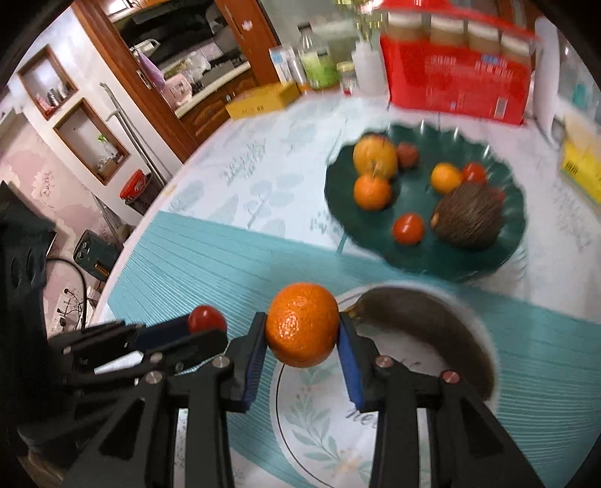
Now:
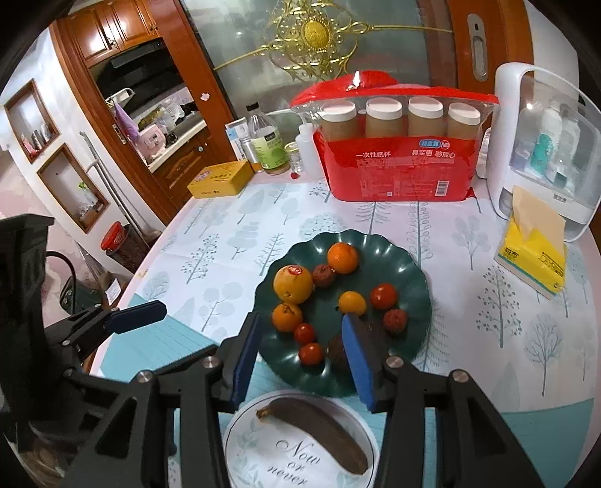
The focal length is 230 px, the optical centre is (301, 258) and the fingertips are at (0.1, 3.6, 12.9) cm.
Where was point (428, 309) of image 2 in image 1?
[520, 193]
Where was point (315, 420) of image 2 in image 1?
[422, 313]
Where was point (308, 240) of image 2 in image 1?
[382, 129]
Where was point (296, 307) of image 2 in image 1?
[384, 180]
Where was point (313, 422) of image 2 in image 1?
[419, 316]
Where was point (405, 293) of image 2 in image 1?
[492, 180]
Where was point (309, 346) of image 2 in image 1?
[407, 218]
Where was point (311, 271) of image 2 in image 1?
[396, 147]
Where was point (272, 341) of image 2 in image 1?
[357, 221]
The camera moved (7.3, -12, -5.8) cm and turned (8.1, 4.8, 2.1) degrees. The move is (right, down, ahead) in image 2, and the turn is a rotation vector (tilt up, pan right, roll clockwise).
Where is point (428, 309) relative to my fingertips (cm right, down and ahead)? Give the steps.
Match in image 1: (520, 193)
Lens distortion: too large to triangulate
Estimated depth: about 24.5 cm
Right of the camera: about 15.5 cm
Down from the camera: about 6.3 cm
Offset = (right, down, depth) - fingertips = (15.5, 6.3, 24.5) - (0.1, 3.6, 12.9) = (15.4, 2.7, 11.6) cm
Between the fingers? no
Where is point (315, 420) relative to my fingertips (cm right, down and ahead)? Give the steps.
Match in image 1: (422, 313)
Lens distortion: too large to triangulate
Estimated depth: about 20.4 cm
Right of the camera: about 1.6 cm
Down from the camera: about 17.6 cm
Offset = (right, down, depth) - fingertips = (1.6, 17.6, 20.4) - (0.1, 3.6, 12.9) = (1.5, 14.0, 7.5) cm
Between the fingers? no
